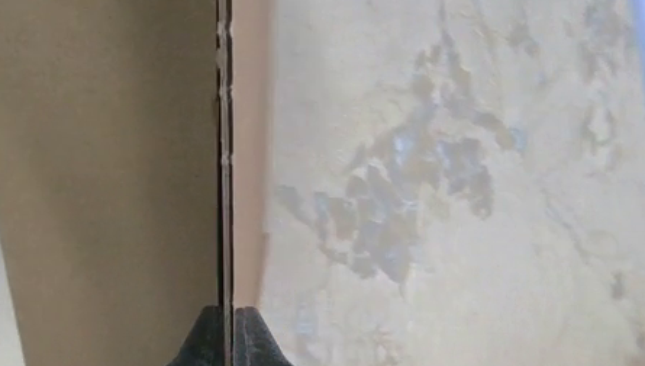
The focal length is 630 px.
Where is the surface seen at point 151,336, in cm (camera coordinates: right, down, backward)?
(-4.7, 4.2, -16.6)

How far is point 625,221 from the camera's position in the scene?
54.3 cm

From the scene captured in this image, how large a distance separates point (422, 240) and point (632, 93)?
232 millimetres

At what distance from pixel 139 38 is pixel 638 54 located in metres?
0.494

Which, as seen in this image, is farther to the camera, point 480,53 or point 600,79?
point 600,79

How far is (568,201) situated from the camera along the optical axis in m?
0.512

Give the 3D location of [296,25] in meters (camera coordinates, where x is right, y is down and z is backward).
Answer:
(-0.018, -0.096, -0.402)

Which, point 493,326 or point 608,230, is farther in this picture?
point 608,230

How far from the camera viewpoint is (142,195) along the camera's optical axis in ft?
0.536

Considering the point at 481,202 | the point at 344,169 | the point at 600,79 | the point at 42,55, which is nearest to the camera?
the point at 42,55

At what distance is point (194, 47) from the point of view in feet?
0.527

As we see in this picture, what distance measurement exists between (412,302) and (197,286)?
0.296 metres

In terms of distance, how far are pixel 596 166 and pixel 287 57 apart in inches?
10.84

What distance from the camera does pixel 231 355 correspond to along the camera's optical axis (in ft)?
0.351

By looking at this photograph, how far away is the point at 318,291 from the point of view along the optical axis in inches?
15.90

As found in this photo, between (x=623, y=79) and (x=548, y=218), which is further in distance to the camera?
(x=623, y=79)

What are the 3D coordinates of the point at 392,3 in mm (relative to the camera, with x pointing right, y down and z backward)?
(43, -116, -437)

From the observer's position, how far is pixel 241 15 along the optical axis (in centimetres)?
38.4

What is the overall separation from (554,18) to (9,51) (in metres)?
0.436

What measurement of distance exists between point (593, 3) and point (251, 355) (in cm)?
50.1

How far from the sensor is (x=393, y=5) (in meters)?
0.437

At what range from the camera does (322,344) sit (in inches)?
15.93

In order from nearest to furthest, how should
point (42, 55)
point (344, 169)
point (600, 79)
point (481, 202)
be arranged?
point (42, 55) → point (344, 169) → point (481, 202) → point (600, 79)
